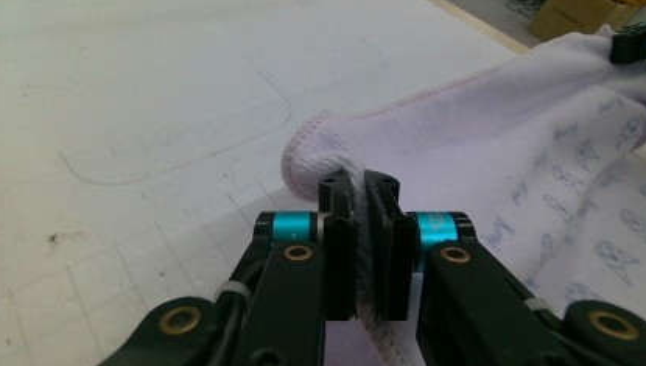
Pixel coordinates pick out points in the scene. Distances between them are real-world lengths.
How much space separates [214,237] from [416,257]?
4.70 inches

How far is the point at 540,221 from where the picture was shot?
7.90 inches

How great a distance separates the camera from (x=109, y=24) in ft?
0.893

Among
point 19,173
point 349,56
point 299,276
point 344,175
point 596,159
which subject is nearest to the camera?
point 299,276

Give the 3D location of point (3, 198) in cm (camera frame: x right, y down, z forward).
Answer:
(-15.2, 0.7, 16.0)

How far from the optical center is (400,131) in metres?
0.177

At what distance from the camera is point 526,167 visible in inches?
7.96

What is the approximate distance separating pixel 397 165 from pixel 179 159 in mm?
125

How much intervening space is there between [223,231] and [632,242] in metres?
0.269

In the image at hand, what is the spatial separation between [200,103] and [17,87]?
0.107 meters

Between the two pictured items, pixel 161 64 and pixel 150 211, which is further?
pixel 161 64

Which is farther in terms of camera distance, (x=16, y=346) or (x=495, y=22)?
(x=495, y=22)

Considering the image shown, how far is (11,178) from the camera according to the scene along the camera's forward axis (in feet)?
0.550

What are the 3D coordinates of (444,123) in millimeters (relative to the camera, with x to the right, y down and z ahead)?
(69, -33, 191)

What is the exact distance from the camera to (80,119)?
202 millimetres

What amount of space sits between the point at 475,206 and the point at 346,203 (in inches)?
4.52

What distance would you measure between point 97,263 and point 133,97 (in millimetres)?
122

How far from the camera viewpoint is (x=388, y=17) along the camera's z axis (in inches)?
15.91

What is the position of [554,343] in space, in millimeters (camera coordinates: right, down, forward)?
(34, 23, 48)

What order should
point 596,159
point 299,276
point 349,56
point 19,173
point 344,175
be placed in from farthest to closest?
point 349,56
point 596,159
point 19,173
point 344,175
point 299,276

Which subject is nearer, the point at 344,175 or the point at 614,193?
the point at 344,175

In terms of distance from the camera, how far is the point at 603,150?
0.244m

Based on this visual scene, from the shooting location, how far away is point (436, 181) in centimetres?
17.6
